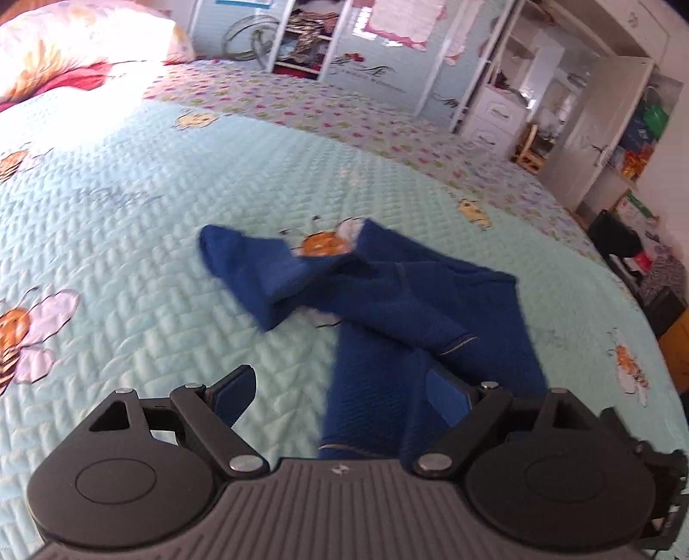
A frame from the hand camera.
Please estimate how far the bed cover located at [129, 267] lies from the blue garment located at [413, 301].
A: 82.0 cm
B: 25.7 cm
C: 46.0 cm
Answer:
B
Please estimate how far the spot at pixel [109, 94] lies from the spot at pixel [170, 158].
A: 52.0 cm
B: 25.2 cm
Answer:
A
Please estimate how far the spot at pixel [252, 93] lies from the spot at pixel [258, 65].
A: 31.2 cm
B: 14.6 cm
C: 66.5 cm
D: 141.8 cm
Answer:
D
